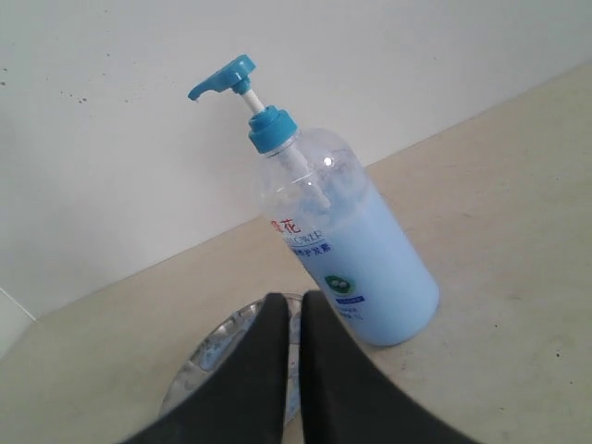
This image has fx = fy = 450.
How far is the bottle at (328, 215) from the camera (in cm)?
35.6
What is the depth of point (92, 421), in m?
0.573
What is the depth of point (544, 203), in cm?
42.0
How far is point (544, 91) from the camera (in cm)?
58.4
